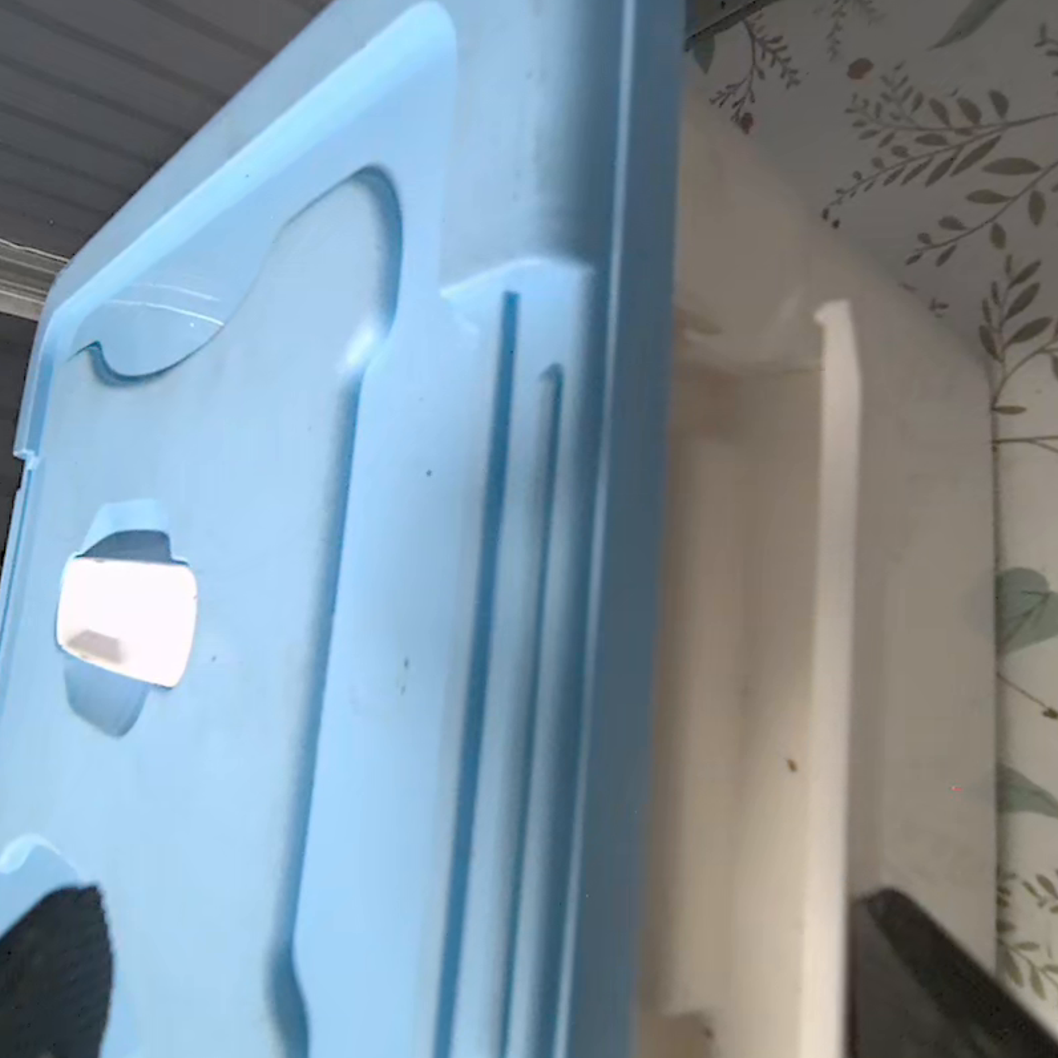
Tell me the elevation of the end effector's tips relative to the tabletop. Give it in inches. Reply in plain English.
I'd estimate 7.1 inches.

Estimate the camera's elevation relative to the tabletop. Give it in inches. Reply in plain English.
It's 9.6 inches up.

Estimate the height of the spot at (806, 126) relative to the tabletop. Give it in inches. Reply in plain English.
It's 0.0 inches up.

